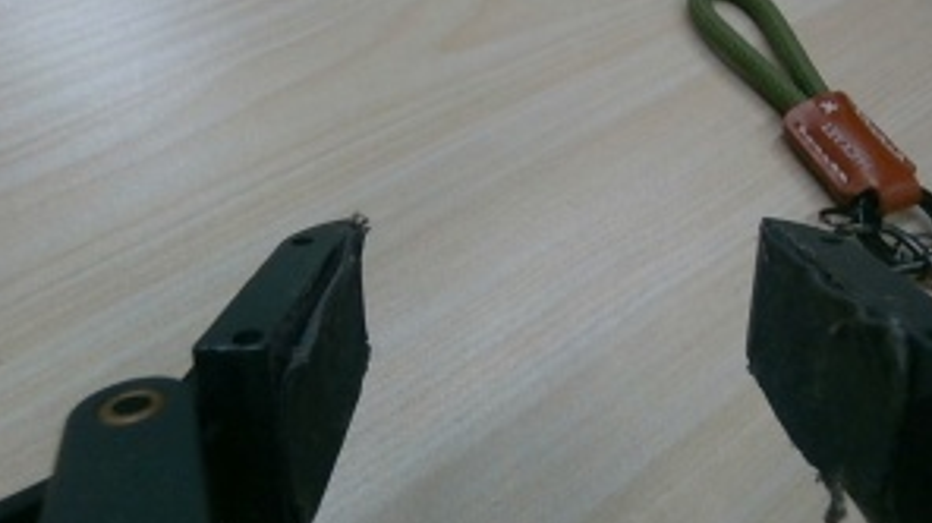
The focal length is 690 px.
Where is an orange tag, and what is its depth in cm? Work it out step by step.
Pixel: (848, 152)
Edges: (798, 106), (903, 210)
Size in pixels = √((903 − 798)² + (210 − 106)²) = 148 px
Real size ≈ 4.1 cm
Distance from the camera = focal length × real size / size in pixels = 690 × 4.1 / 148 = 19.1 cm
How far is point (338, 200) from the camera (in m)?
0.182
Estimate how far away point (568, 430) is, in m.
0.152
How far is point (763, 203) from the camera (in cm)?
19.3
